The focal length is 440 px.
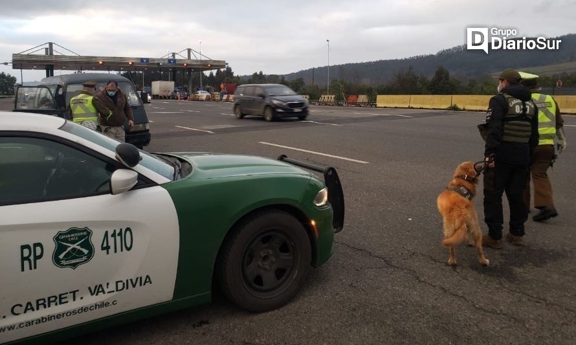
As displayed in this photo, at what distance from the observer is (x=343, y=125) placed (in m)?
17.2

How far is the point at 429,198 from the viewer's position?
6.18m

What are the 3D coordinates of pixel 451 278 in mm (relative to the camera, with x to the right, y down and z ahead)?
(1376, 888, 3699)

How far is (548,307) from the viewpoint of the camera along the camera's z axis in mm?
3191

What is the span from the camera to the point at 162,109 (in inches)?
1253

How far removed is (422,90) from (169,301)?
49.2m

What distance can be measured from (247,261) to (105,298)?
932 millimetres

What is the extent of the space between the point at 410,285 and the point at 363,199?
2633 mm

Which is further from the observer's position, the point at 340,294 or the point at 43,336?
the point at 340,294

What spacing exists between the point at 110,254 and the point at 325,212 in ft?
5.14

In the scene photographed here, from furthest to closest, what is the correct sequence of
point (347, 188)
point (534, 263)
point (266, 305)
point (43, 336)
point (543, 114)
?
point (347, 188) > point (543, 114) > point (534, 263) > point (266, 305) > point (43, 336)

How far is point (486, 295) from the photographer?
3385 millimetres

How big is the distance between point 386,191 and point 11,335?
5.18 meters

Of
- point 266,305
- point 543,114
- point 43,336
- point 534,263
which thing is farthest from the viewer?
point 543,114

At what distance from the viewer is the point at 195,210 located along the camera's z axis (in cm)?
276

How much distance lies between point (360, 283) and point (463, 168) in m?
1.52

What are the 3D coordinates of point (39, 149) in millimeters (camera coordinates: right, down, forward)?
(-1461, -133, 2578)

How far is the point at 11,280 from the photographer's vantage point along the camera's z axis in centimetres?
227

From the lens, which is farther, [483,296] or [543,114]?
[543,114]

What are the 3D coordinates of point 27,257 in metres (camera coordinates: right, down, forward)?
(-1.35, 0.44, 2.28)

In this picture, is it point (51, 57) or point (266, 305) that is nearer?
point (266, 305)

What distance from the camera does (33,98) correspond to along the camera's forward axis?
1058 centimetres

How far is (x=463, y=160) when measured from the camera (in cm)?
912
